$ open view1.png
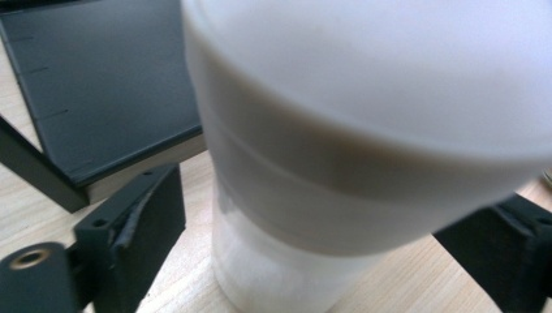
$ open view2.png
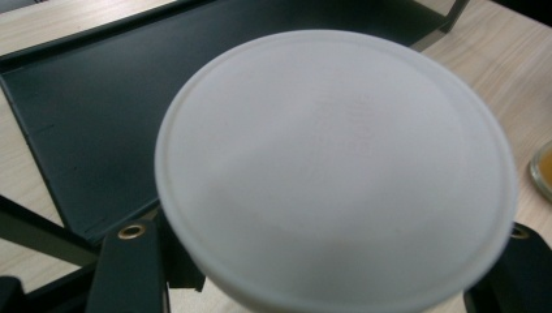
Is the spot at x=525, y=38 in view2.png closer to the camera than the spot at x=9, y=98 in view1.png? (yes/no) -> No.
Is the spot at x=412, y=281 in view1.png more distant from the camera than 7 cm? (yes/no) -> Yes.
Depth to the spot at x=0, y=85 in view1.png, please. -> 19.8 cm.
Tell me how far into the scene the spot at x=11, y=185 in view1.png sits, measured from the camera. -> 15.5 cm.
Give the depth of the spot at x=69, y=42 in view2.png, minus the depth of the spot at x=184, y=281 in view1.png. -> 12.9 cm.
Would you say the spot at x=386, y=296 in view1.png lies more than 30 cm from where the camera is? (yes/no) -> No.
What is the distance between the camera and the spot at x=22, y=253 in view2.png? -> 17.1 cm.
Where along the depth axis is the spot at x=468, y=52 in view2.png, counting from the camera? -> 31.9 cm.
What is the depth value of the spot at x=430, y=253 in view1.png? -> 16.4 cm.
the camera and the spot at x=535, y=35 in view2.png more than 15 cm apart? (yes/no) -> Yes.
